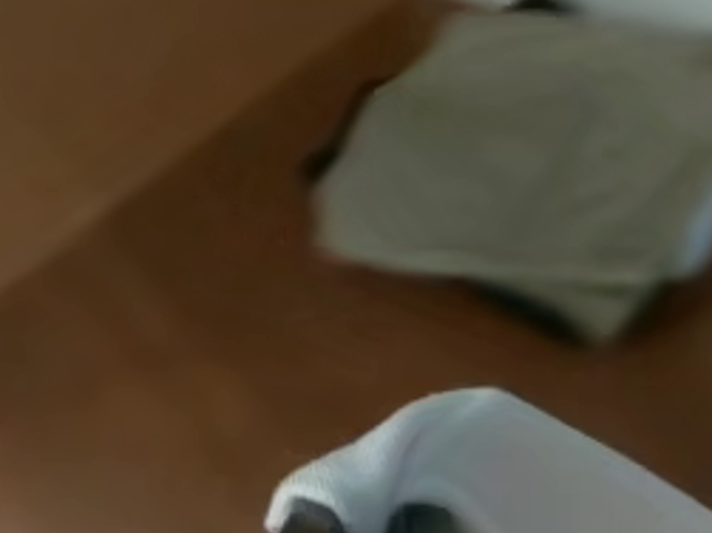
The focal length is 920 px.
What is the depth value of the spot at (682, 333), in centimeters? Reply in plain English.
Depth: 57.5 centimetres.

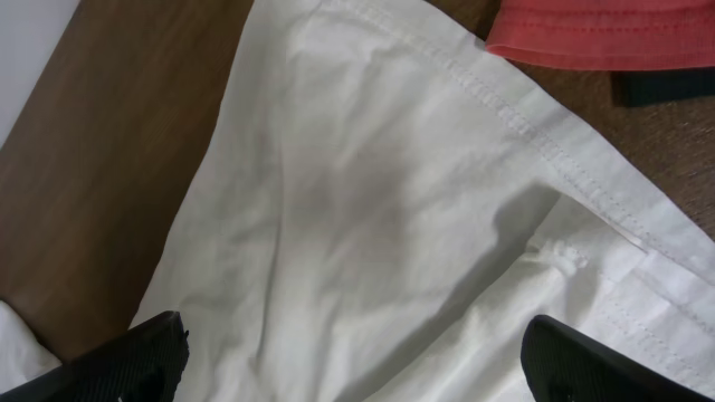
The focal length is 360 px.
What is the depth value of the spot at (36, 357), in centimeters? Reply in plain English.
Depth: 36.9 centimetres.

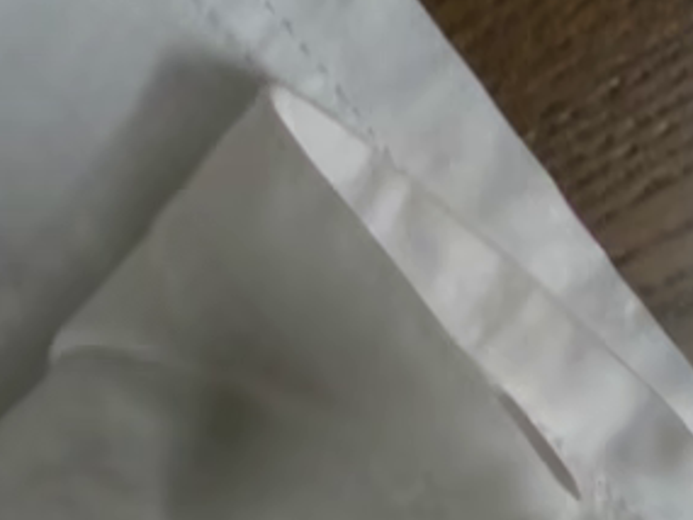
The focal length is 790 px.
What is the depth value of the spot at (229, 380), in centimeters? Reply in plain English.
Depth: 10.6 centimetres.

